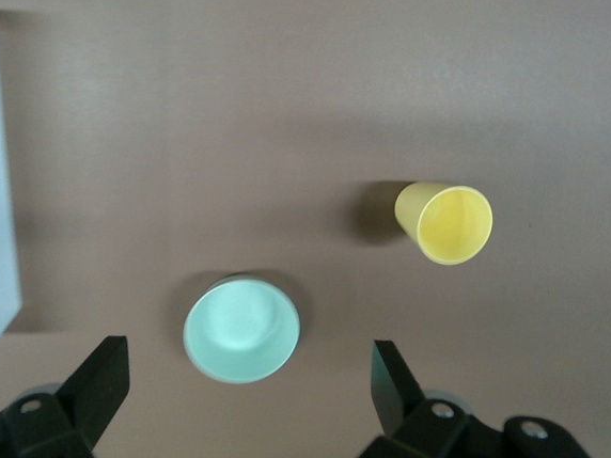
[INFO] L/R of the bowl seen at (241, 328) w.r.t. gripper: left
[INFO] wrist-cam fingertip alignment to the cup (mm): 189 right / 21 up
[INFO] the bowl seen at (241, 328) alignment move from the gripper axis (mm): 30 left / 104 down
